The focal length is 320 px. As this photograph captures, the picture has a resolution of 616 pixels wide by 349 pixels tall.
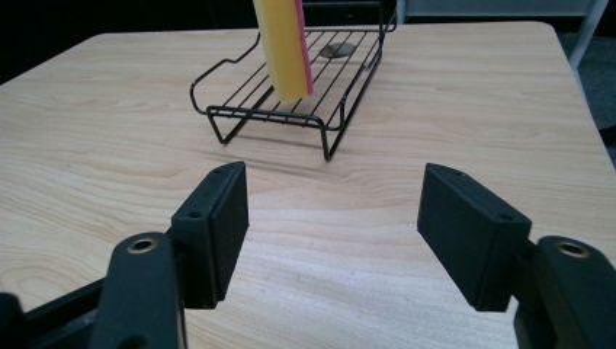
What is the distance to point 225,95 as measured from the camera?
37.9 cm

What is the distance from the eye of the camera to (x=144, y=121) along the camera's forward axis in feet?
1.189

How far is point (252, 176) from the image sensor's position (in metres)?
0.266

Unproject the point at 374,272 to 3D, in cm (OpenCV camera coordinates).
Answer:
(4.0, 5.9, 18.8)

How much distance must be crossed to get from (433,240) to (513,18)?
1860 millimetres

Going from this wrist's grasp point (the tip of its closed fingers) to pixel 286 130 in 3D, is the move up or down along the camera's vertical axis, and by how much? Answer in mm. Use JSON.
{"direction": "up", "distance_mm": 49}

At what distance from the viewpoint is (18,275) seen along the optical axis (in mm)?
229

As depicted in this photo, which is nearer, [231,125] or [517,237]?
[517,237]

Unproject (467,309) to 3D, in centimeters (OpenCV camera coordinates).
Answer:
(8.5, 7.1, 16.6)

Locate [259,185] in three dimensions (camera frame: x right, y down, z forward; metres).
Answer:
(-0.039, 0.009, 0.257)

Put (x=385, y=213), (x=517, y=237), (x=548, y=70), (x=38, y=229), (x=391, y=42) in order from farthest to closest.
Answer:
(x=391, y=42) > (x=548, y=70) > (x=38, y=229) > (x=385, y=213) > (x=517, y=237)

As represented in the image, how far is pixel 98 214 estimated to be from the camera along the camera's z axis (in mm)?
263

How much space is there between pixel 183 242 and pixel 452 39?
1.403ft

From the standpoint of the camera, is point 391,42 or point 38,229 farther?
point 391,42

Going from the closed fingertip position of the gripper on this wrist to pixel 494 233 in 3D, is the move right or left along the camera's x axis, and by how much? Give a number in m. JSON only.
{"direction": "right", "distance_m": 0.031}

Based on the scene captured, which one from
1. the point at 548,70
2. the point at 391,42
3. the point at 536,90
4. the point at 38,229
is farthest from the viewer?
the point at 391,42

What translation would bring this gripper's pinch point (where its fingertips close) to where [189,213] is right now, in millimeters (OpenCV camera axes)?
(-35, 2, -44)

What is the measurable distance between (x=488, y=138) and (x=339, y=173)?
0.125 m

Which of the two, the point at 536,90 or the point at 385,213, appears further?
the point at 536,90

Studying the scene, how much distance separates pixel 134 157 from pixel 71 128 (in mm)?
137

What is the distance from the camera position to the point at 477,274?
72 mm

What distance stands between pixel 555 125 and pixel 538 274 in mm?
255

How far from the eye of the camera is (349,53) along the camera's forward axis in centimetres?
40.7

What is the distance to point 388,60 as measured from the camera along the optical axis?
0.379 metres

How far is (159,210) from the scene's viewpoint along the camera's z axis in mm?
255

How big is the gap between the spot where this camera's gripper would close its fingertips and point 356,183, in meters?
0.133
